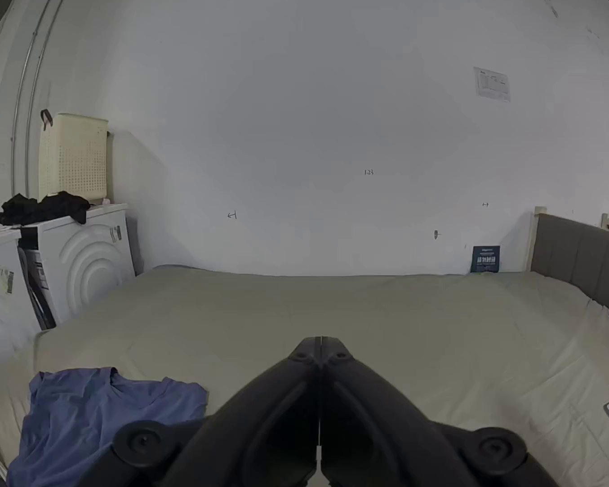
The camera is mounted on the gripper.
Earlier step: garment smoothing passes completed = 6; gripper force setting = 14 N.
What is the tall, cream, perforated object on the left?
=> It is a plastic basket, like a laundry hamper.
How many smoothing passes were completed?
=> 6 smoothing passes were completed.
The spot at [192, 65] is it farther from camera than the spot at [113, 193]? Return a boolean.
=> False
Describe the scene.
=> A large bed with a pale beige sheet stands against a plain wall, with a crumpled garment lying on it. White appliances with dark fabric and a basket on top are on the left, and a grey padded headboard is on the right. Black gripper fingers reach in from the bottom.
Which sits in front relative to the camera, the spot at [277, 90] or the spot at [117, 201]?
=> The spot at [277, 90]
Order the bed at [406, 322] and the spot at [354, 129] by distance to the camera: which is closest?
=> The bed at [406, 322]
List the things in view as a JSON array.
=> ["bed", "beige sheet", "blue garment", "white appliances", "black cloth", "cream basket", "grey headboard", "dark blue book or box", "paper on wall", "pipes", "black gripper"]
